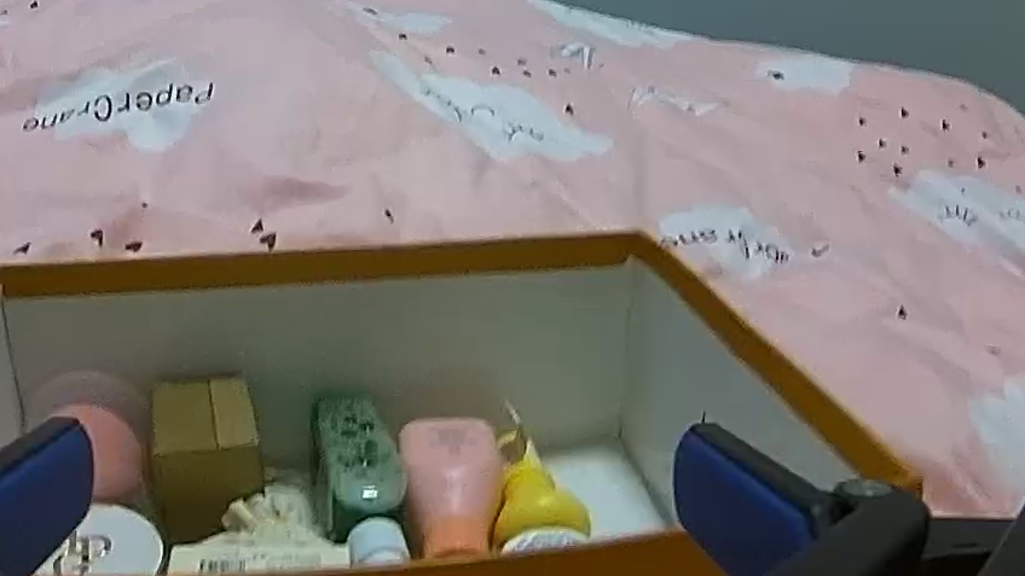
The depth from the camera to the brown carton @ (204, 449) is 13.4 inches.
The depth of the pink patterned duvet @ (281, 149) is 26.5 inches.
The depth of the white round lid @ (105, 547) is 12.5 inches.
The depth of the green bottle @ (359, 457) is 14.1 inches.
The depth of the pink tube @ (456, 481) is 13.8 inches.
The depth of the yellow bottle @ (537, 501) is 13.5 inches.
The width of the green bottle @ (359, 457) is 1.4 inches.
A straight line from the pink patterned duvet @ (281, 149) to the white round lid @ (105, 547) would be 15.7 inches long.
